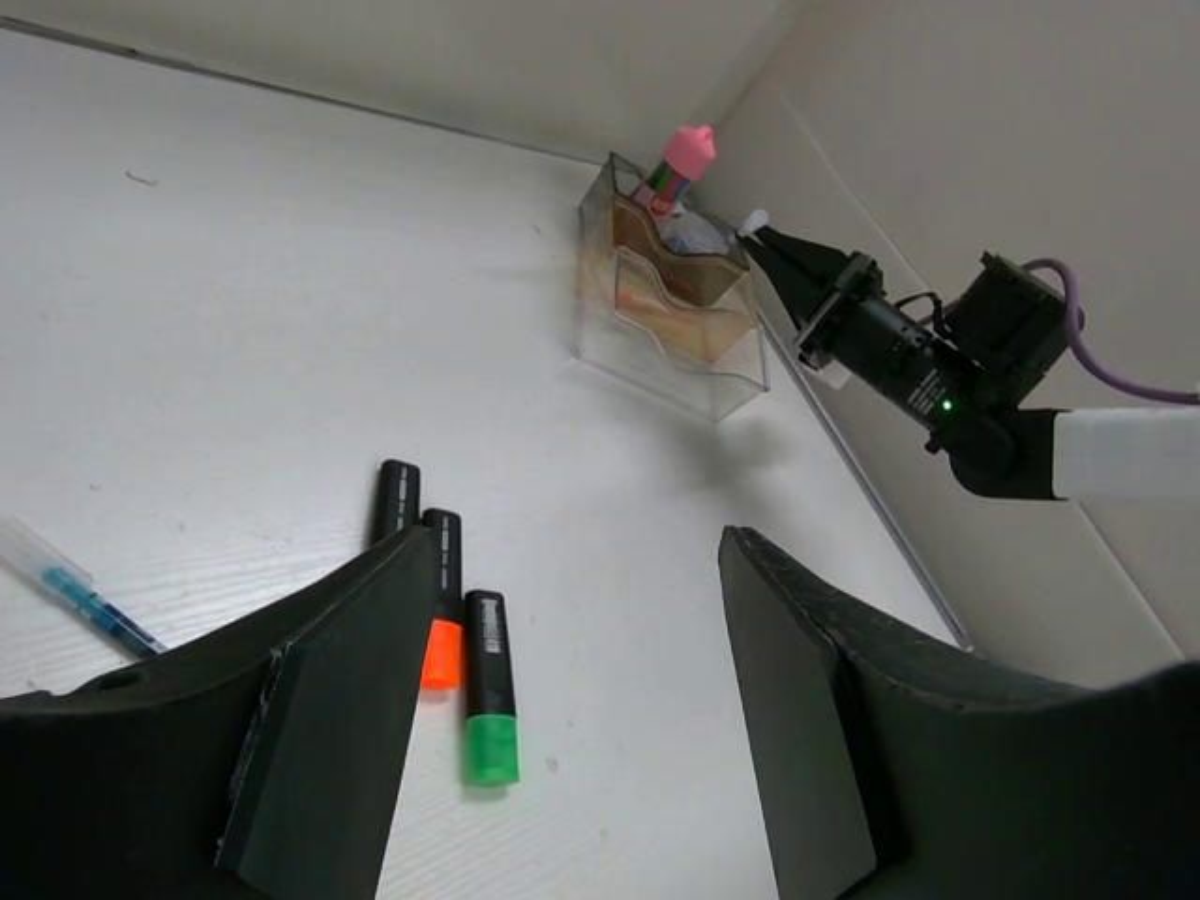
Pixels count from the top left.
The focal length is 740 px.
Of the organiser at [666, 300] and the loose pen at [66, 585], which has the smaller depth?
That's the loose pen.
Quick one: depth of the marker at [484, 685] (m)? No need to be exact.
The marker at [484, 685] sits about 0.39 m away.
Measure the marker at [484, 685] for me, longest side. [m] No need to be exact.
About 0.10 m.
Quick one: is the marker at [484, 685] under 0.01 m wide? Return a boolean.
false
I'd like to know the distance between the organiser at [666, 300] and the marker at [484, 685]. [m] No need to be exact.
Estimated: 0.39 m.
